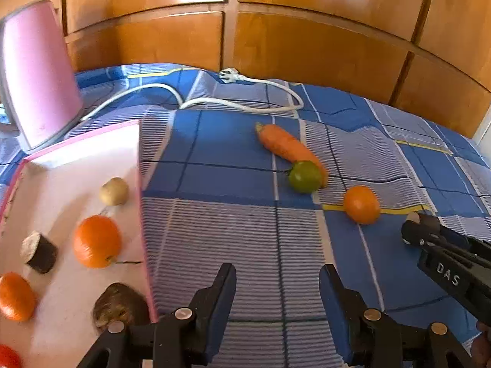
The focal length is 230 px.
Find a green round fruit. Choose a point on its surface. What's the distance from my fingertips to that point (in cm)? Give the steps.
Where the fingertips would meet: at (276, 268), depth: about 13.1 cm
Green round fruit: at (304, 174), depth: about 21.7 cm
Forward = object depth - fingertip depth = 21.7 - 13.1 = 8.6 cm
Right of the fingertips: about 2.7 cm
Down from the fingertips: about -6.7 cm
Straight-line distance = sqrt(forward^2 + right^2 + down^2) = sqrt(8.6^2 + 2.7^2 + (-6.7)^2) = 11.2 cm
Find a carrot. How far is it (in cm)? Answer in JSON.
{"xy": [273, 136], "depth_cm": 25.3}
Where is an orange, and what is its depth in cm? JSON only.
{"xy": [96, 242], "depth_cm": 12.2}
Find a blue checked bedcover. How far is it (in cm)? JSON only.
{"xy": [218, 199], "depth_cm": 20.9}
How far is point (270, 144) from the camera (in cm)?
25.5
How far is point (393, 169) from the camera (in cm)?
27.3
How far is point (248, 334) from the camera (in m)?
0.14
